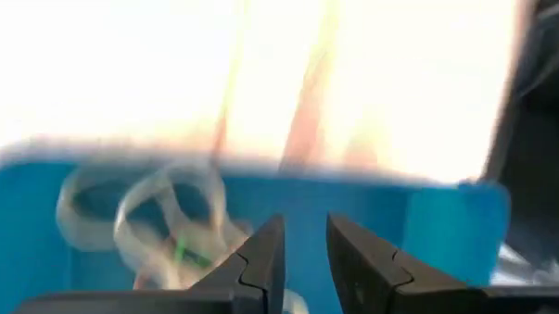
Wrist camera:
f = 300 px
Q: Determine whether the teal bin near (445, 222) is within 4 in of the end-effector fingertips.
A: Nope.
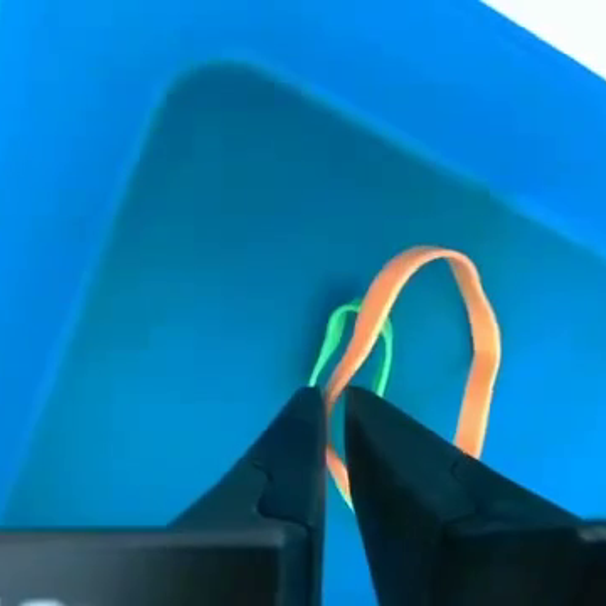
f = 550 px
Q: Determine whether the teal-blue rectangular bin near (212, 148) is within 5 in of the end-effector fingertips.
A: Yep.
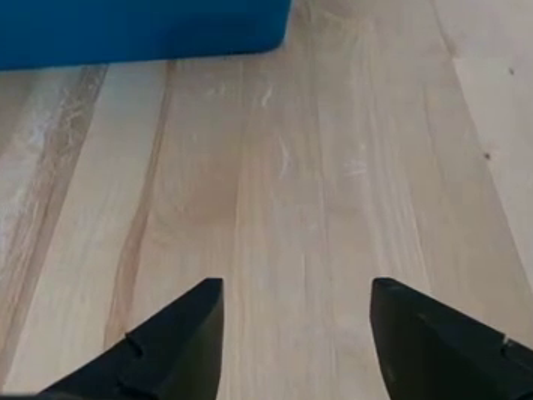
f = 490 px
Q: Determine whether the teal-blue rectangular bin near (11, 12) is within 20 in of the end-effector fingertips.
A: Yep.
